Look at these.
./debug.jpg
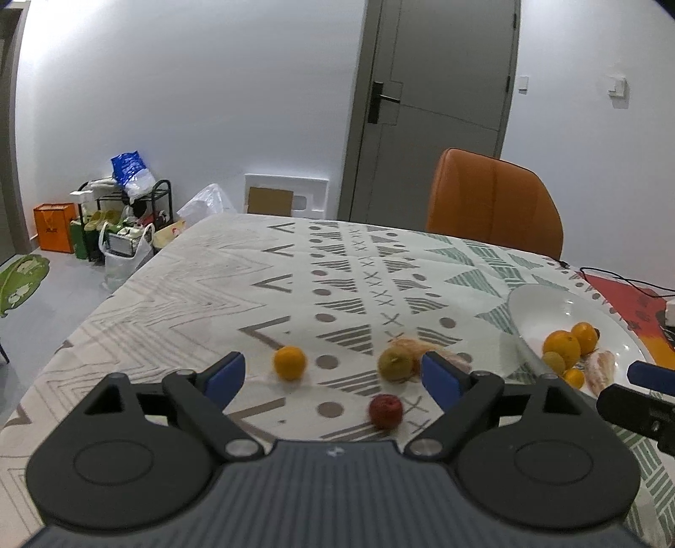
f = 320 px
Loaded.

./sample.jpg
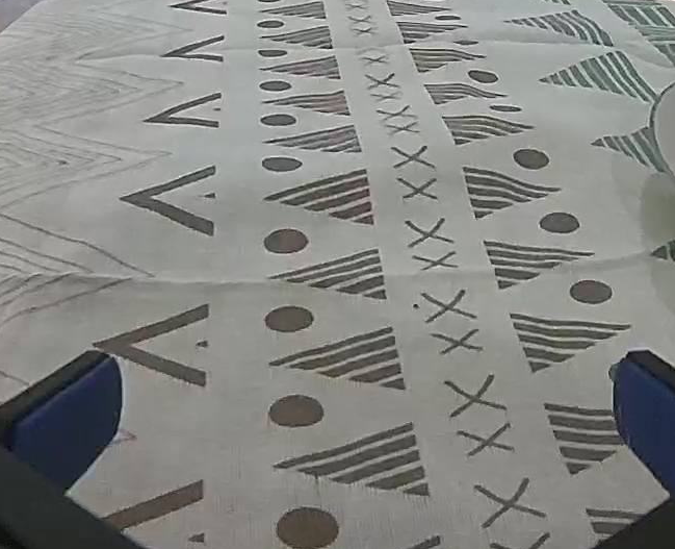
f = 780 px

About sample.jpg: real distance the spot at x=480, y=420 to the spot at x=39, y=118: 29.7 cm
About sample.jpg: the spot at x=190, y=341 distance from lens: 29.0 cm
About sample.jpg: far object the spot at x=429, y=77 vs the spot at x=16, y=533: The spot at x=429, y=77
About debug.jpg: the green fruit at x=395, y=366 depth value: 22.8 cm
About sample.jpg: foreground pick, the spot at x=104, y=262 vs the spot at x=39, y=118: The spot at x=104, y=262
